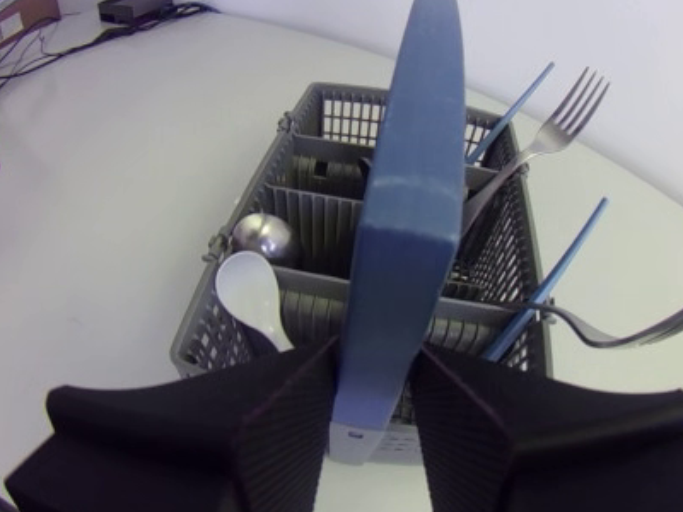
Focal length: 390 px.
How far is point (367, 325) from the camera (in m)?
0.08
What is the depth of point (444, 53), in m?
0.09
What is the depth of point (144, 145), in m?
0.38
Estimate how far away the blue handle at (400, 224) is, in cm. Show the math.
Physical size ≈ 1.7 cm
Opposite edges: (359, 215), (460, 238)
Size in pixels = √((460 - 359)² + (238 - 215)²) = 104 px
Depth = focal length × physical size / size in pixels = 390 × 1.7 / 104 = 6.4 cm
